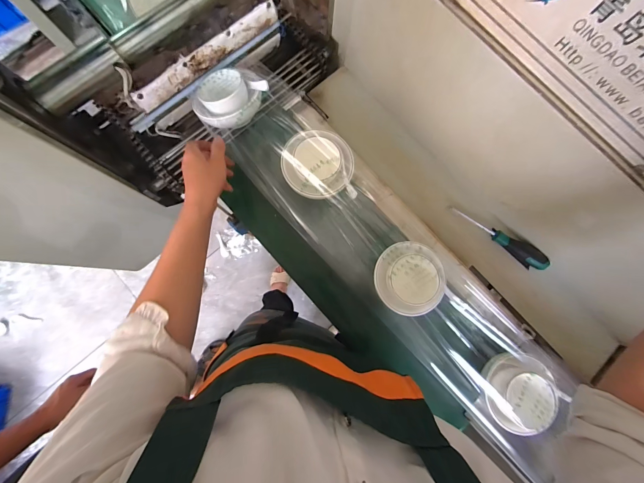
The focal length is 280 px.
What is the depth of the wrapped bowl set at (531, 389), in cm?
40.2
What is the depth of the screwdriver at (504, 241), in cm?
53.3
